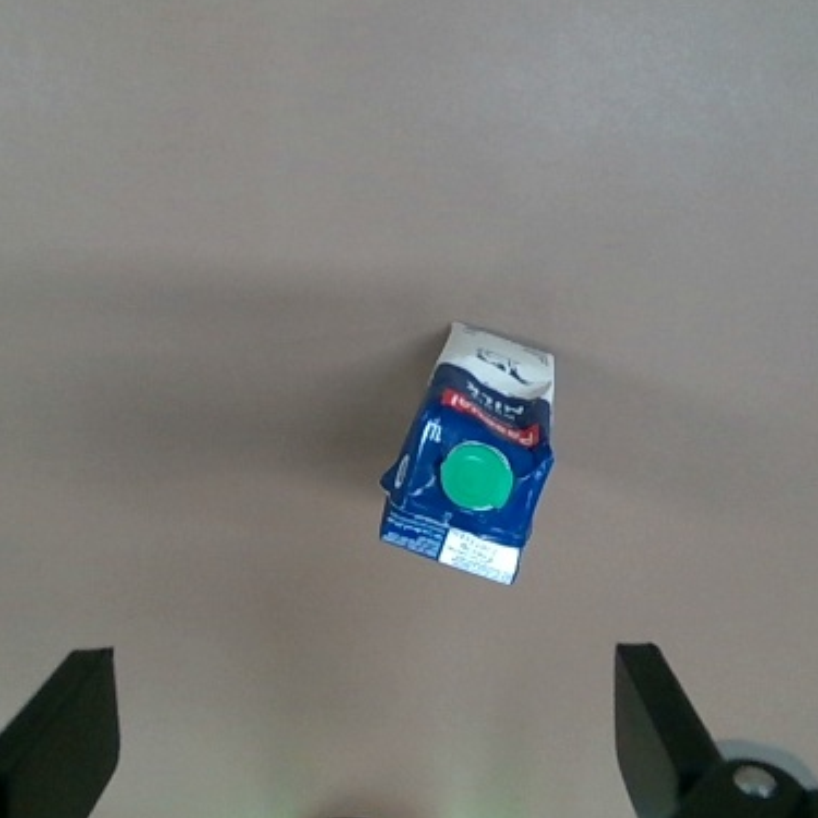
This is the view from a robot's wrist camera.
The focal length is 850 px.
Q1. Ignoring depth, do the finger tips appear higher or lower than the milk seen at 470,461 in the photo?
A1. lower

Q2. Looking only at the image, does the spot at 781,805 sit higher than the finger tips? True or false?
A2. false

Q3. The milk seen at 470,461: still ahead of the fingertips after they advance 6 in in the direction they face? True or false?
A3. true

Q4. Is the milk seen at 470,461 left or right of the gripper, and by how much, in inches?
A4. 1.4 in right

